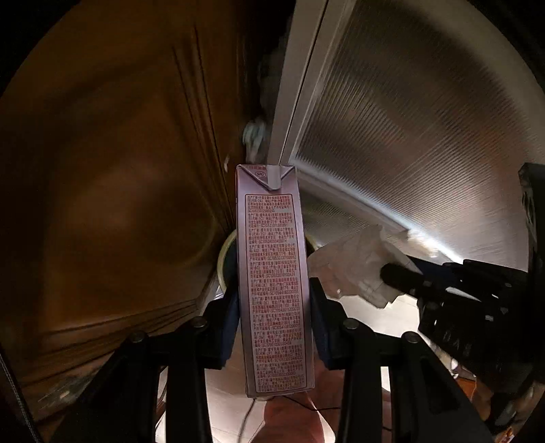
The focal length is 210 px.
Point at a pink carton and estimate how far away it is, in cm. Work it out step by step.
Location: (273, 276)
Edges: (239, 281), (307, 277)
Apparent span = √((307 - 239)² + (281 - 277)²) = 68 px
True span ≈ 3.5 cm
Distance = focal length × true span / apparent span = 210 × 3.5 / 68 = 10.8 cm
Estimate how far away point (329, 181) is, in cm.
28.8
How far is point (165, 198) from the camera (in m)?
0.173
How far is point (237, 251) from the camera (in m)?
0.107
